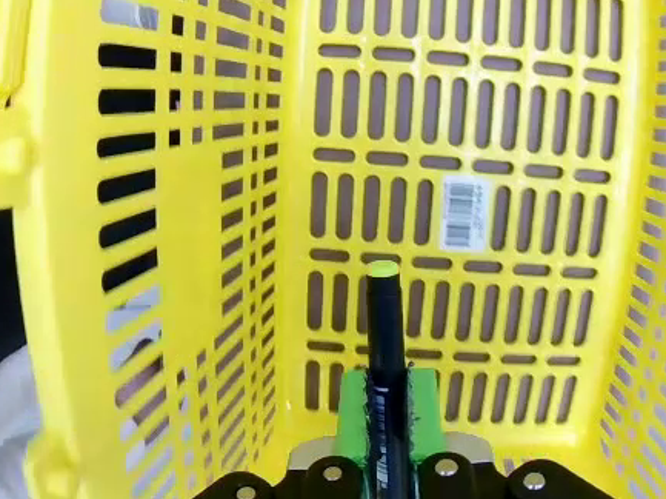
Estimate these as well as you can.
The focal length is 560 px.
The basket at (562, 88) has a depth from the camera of 27.5 centimetres.
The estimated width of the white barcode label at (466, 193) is 2.5 centimetres.
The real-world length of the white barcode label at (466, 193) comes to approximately 3.9 centimetres.
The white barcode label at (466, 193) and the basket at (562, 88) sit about 7.6 centimetres from each other.
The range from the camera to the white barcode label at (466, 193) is 28.7 centimetres.
